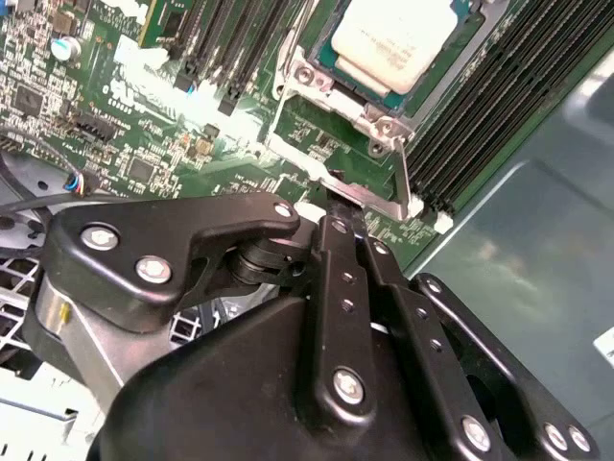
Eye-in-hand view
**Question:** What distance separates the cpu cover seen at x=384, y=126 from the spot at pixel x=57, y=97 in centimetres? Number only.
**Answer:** 15.8

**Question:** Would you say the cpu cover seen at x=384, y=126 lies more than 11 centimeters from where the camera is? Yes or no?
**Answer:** yes

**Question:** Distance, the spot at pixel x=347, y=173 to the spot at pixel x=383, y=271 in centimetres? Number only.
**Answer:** 9.8

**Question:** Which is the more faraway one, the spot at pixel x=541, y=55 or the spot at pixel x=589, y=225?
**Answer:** spot at pixel x=541, y=55

